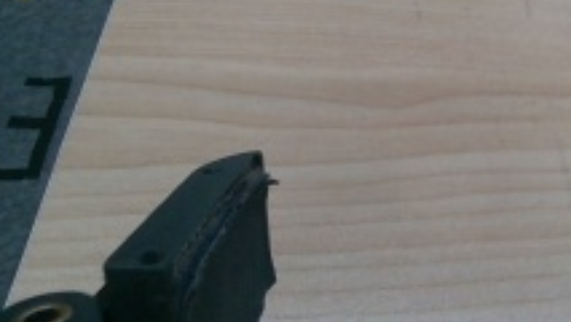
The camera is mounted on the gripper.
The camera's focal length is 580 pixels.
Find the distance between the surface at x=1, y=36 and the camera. around 1078 mm
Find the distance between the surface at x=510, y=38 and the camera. around 199 mm
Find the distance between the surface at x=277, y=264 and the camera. around 155 mm
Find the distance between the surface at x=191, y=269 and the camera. around 74 mm
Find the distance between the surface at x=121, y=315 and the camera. around 72 mm
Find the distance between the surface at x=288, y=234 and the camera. around 159 mm
